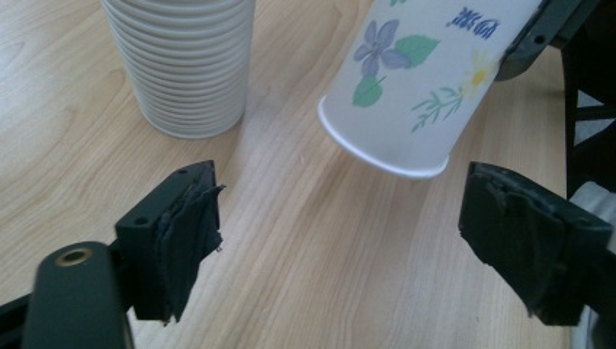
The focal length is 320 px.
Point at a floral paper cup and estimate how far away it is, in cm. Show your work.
Position in the image: (417, 71)
Edge pixels: (362, 28), (481, 97)
Size in pixels = √((481 − 362)² + (97 − 28)²) = 138 px
Physical size ≈ 4.9 cm
Depth = focal length × physical size / size in pixels = 320 × 4.9 / 138 = 11.4 cm
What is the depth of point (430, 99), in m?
0.107
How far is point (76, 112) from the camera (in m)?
0.198
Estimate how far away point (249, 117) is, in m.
0.226
